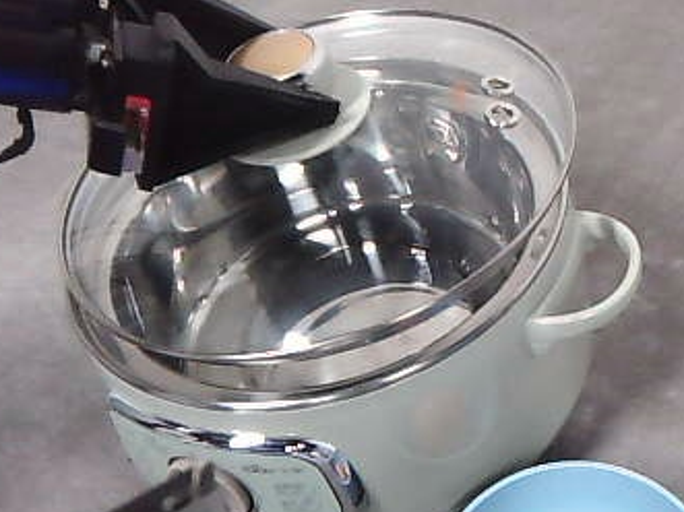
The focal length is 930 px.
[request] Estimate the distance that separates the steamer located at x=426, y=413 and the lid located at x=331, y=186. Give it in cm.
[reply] 18.8 cm or so.
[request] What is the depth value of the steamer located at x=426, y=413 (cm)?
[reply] Maybe 37.6 cm.
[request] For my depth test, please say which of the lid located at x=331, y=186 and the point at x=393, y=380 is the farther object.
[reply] I'd go with the lid located at x=331, y=186.
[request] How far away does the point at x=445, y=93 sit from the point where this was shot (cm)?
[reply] The point at x=445, y=93 sits about 47.4 cm away.
